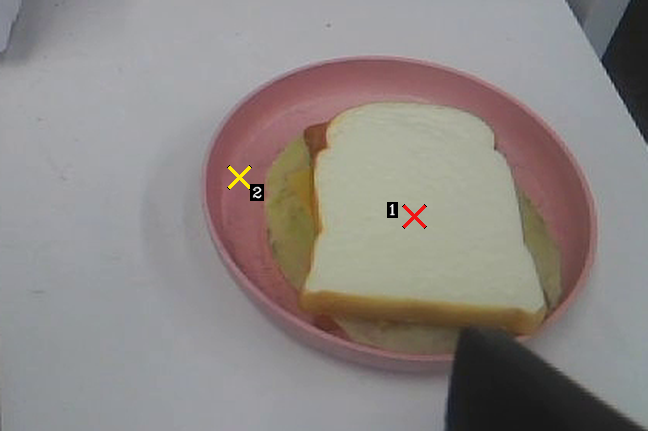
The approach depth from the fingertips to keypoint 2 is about 32.3 cm.
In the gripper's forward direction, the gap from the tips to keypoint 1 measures 24.6 cm.
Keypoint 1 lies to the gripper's right.
